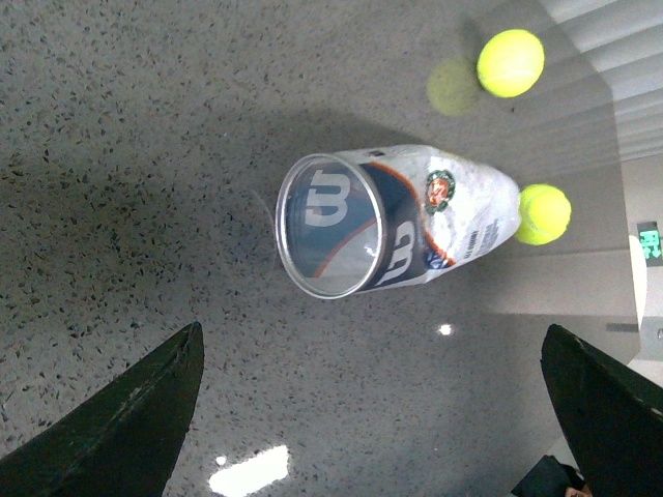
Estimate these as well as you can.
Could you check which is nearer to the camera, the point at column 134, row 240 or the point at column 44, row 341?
Looking at the point at column 134, row 240 and the point at column 44, row 341, what sits nearer the lens is the point at column 44, row 341.

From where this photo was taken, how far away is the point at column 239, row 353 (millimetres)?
The point at column 239, row 353 has a depth from the camera of 215 millimetres.

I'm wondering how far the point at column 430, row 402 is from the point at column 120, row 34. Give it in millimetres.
The distance separating the point at column 120, row 34 and the point at column 430, row 402 is roughly 324 millimetres.

